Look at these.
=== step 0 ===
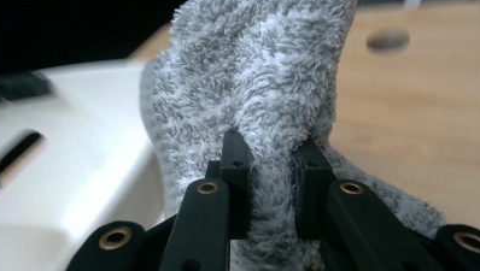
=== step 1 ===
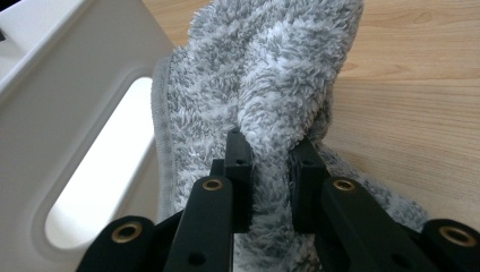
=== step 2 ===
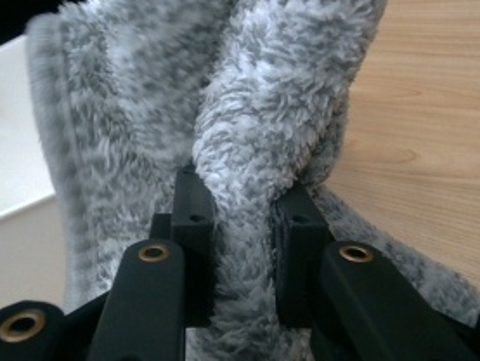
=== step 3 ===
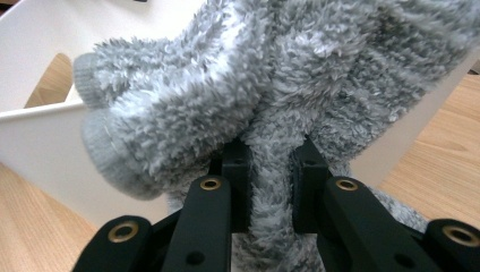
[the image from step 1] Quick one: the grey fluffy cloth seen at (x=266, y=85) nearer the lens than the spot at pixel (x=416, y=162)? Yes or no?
Yes

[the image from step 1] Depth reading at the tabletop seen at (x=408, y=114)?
About 16.9 cm

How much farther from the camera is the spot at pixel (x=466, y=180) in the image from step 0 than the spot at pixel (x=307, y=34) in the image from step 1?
10.9 cm

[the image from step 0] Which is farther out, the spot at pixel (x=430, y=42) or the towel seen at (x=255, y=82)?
The spot at pixel (x=430, y=42)

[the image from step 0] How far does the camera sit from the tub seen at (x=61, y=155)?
About 32.1 cm

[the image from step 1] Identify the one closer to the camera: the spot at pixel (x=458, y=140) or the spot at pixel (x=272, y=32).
The spot at pixel (x=272, y=32)

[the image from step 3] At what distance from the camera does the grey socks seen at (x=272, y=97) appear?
About 8.2 cm

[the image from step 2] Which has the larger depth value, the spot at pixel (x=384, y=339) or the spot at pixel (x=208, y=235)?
The spot at pixel (x=208, y=235)

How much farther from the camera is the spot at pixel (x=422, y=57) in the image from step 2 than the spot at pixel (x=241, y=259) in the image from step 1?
24.1 cm

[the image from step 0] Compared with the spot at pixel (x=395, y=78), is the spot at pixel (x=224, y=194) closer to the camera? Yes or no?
Yes

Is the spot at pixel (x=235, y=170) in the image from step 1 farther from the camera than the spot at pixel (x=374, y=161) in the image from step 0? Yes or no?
No

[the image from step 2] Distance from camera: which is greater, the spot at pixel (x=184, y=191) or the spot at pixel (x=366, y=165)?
The spot at pixel (x=366, y=165)

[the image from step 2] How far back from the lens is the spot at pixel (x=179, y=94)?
About 9.6 cm

